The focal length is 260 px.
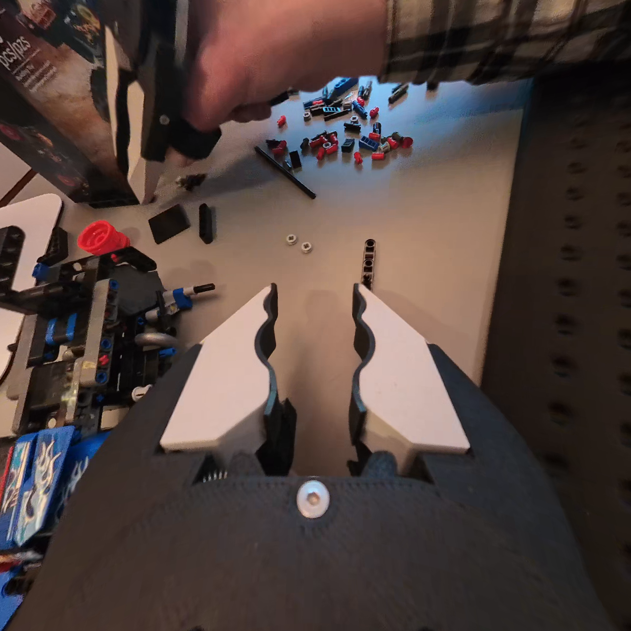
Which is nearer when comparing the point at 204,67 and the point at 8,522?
the point at 8,522

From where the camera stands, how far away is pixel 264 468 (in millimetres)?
141

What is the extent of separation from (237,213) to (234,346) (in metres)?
0.175

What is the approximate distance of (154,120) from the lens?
0.532 ft

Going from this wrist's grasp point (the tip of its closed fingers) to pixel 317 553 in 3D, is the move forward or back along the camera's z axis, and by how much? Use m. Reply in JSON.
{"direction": "back", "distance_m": 0.109}

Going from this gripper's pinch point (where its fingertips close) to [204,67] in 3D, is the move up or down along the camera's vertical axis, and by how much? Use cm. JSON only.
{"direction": "up", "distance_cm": 13.1}

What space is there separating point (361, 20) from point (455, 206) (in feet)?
0.405

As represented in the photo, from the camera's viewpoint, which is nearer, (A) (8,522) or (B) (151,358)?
(A) (8,522)

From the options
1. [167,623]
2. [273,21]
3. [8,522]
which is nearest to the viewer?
[167,623]

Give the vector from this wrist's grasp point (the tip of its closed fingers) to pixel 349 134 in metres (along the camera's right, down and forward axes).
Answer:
(0.031, -0.151, 0.092)

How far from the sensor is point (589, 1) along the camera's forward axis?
144 mm

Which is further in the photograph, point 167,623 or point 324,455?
point 324,455

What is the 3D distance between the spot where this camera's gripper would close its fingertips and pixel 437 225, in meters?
0.105

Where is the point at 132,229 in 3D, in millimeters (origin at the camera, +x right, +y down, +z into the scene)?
(-171, -80, 247)

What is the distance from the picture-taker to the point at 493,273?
16.6cm

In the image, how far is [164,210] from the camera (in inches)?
9.85

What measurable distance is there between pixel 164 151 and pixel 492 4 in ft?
0.703

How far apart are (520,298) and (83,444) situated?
22.0 cm

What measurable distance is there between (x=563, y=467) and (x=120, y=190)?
374 millimetres

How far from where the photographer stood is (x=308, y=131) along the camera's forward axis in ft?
0.840

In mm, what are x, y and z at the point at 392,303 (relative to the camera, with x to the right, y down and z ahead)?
(50, -8, 171)

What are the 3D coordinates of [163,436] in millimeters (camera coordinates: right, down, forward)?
(-37, 29, 64)

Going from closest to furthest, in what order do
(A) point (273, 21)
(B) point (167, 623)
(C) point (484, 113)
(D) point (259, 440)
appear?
(B) point (167, 623) < (D) point (259, 440) < (A) point (273, 21) < (C) point (484, 113)

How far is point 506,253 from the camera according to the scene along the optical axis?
16.4cm

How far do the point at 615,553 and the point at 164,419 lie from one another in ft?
0.525

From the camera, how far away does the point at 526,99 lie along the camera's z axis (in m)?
0.215

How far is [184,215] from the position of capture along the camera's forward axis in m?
0.239
